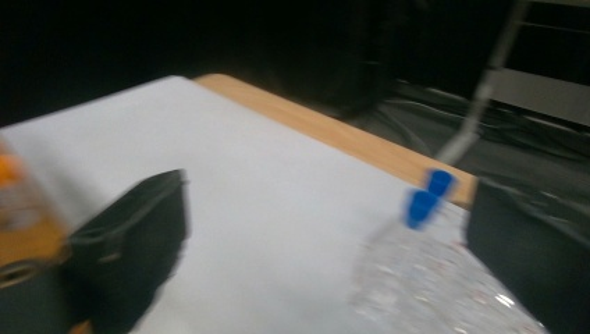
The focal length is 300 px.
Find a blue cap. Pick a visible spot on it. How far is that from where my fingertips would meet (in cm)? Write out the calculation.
Where the fingertips would meet: at (318, 184), depth ≈ 11.2 cm
Blue cap: at (441, 181), depth ≈ 17.5 cm
Forward = object depth - fingertip depth = 17.5 - 11.2 = 6.3 cm
Right of the fingertips ≈ 7.7 cm
Down from the fingertips ≈ 0.2 cm
Straight-line distance = √(forward² + right² + down²) = √(6.3² + 7.7² + 0.2²) = 10.0 cm
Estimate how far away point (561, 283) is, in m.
0.06
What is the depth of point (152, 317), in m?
0.23
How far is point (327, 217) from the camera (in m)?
0.31
